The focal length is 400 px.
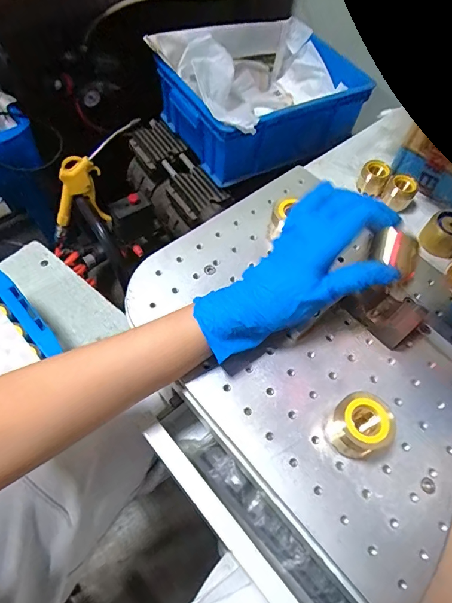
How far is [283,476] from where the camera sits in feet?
0.956

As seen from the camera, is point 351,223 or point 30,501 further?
point 30,501

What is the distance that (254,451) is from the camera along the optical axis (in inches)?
11.77

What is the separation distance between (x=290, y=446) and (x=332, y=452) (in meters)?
0.033

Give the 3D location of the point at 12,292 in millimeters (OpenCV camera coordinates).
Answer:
(-308, -13, 571)

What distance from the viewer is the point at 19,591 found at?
14.00 inches

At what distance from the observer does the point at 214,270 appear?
14.98 inches

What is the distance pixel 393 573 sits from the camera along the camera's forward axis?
0.872ft

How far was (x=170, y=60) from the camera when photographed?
0.726 metres

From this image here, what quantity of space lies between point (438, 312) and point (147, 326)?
26.9 centimetres

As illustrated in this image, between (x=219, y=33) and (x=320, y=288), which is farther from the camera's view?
(x=219, y=33)

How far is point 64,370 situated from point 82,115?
753 mm

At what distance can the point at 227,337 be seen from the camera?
301 millimetres

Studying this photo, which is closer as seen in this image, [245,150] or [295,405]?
[295,405]

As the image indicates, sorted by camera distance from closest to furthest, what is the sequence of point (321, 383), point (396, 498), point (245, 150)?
1. point (396, 498)
2. point (321, 383)
3. point (245, 150)

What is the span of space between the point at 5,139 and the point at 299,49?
2.031 ft

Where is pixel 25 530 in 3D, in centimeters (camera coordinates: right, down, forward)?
(-17.9, 20.4, 35.4)

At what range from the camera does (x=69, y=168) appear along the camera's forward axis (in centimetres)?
67.4

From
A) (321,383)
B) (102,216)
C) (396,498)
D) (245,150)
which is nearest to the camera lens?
(396,498)

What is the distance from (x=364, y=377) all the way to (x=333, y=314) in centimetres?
6.2

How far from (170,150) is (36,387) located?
65.2 centimetres

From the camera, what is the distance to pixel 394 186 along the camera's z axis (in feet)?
1.435

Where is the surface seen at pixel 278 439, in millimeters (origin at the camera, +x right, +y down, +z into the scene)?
(40, 106, 303)
